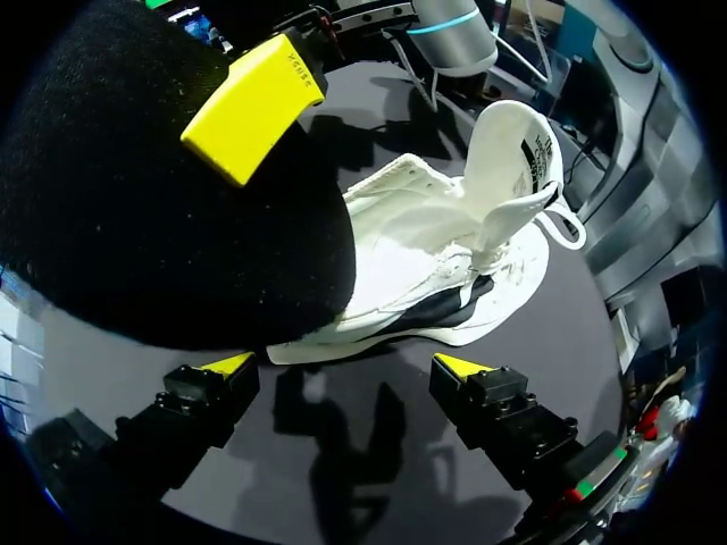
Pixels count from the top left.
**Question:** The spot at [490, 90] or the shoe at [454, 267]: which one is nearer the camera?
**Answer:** The shoe at [454, 267].

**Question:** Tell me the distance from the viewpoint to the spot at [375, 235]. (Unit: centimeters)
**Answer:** 17.5 cm.

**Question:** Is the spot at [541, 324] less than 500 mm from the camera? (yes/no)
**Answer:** Yes.

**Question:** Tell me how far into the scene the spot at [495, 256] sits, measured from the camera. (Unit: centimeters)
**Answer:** 11.8 cm.

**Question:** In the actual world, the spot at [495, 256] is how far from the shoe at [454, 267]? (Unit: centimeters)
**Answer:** 3.7 cm.

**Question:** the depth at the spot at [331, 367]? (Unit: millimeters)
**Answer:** 179 mm.

